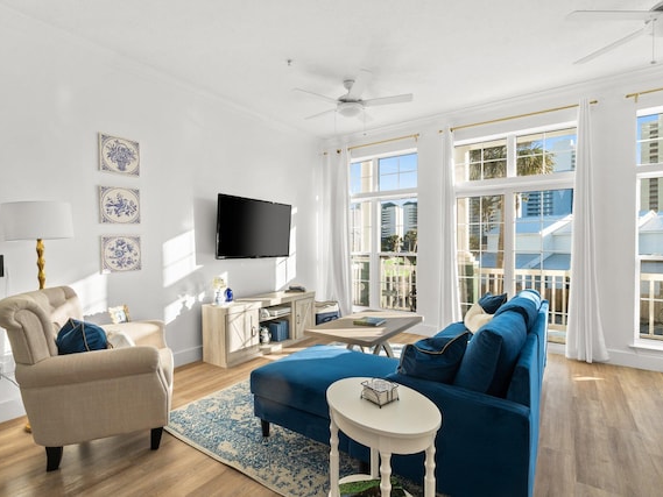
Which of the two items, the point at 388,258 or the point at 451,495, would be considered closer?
the point at 451,495

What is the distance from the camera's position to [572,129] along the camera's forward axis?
4304mm

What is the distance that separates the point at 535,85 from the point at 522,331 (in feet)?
10.7

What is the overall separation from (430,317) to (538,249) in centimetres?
158

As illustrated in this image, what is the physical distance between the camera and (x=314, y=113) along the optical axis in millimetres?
4914

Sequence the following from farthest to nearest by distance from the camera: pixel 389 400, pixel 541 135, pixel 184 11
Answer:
pixel 541 135 → pixel 184 11 → pixel 389 400

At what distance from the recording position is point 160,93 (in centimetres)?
366

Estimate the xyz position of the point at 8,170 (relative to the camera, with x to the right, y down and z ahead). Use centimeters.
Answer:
(-235, -57, 267)

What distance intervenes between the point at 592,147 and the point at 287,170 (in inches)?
144

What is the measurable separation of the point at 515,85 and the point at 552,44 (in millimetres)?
849

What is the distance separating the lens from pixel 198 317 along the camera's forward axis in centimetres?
408

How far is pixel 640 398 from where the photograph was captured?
3.09 metres

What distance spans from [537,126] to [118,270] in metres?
4.72

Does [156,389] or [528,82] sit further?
[528,82]

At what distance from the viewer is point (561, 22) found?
2.92 m

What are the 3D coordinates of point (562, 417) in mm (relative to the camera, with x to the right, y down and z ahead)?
(1698, 1245, 2779)

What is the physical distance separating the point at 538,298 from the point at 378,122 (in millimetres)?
3217

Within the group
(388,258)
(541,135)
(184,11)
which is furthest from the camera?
(388,258)

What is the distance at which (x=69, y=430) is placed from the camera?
204cm

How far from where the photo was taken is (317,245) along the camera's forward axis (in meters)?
5.92

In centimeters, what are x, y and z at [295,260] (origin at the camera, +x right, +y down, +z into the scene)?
(-54, 17, 550)

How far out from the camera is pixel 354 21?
9.35 ft

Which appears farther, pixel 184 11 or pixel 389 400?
pixel 184 11
